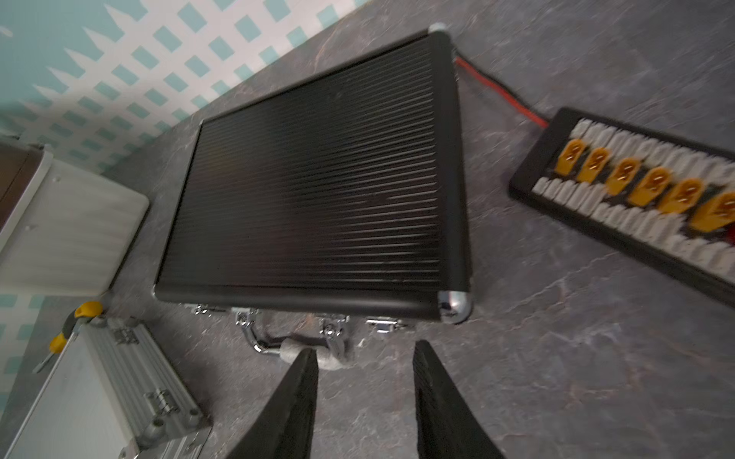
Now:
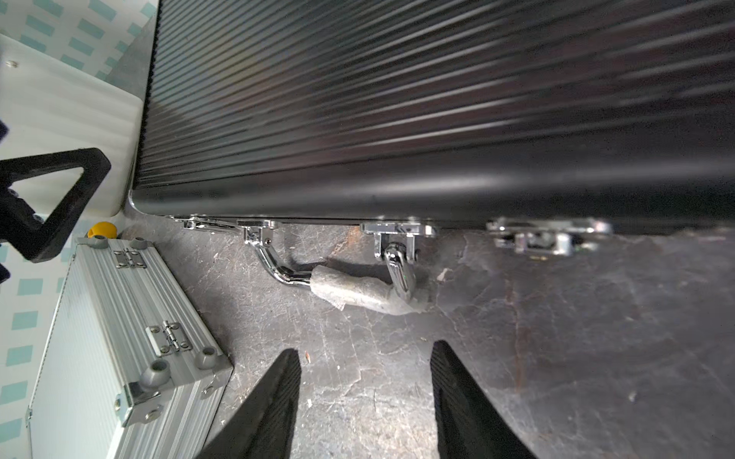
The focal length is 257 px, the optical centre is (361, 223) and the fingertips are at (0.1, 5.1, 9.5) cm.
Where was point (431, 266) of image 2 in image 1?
[355, 337]
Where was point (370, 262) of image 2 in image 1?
[319, 336]
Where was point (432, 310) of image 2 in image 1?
[355, 366]
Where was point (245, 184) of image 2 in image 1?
[246, 291]
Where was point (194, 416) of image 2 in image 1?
out of view
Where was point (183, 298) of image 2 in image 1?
[170, 370]
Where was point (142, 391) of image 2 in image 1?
[143, 444]
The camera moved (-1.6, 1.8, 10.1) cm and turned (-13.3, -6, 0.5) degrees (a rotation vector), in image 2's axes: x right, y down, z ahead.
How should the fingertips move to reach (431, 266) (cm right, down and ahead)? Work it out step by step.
Same point in image 1: (355, 337)
Lens distortion: small
Corrected for the turn = (355, 337) rotated by (13.3, 6, -0.5) degrees = (382, 271)
Parallax in x = 382 − 431 = -49 px
Pixels from centre = 382 − 361 = 21 px
Depth = (focal length × move right − pixels from centre × move ahead) ÷ parallax = (257 × (-1.6) − 21 × 10.1) ÷ (-49) = (-411.2 − 212.1) ÷ (-49) = -623.3 ÷ (-49) = 12.7 cm
Right of the camera = (x − centre x) × depth ÷ focal length = (431 − 361) × 12.7 ÷ 257 = 3.5 cm
Down from the camera = (y − centre y) × depth ÷ focal length = (266 − 223) × 12.7 ÷ 257 = 2.1 cm
From the fingertips = (right, down, depth) − fingertips = (3.5, 2.1, 12.7) − (0.1, 5.1, 9.5) = (3.4, -3.0, 3.2) cm
Would closing now pinch that exact spot? no
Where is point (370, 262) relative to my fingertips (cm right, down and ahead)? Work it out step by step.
Same point in image 1: (319, 336)
Lens distortion: small
Corrected for the turn = (319, 336) rotated by (13.3, 6, -0.5) degrees = (349, 270)
Parallax in x = 349 − 370 = -21 px
Pixels from centre = 349 − 361 = -12 px
Depth = (focal length × move right − pixels from centre × move ahead) ÷ parallax = (257 × (-1.6) − (-12) × 10.1) ÷ (-21) = (-411.2 − (-121.2)) ÷ (-21) = -290 ÷ (-21) = 13.8 cm
Right of the camera = (x − centre x) × depth ÷ focal length = (370 − 361) × 13.8 ÷ 257 = 0.5 cm
Down from the camera = (y − centre y) × depth ÷ focal length = (262 − 223) × 13.8 ÷ 257 = 2.1 cm
From the fingertips = (right, down, depth) − fingertips = (0.5, 2.1, 13.8) − (0.1, 5.1, 9.5) = (0.4, -3.0, 4.3) cm
Would closing now pinch that exact spot? no
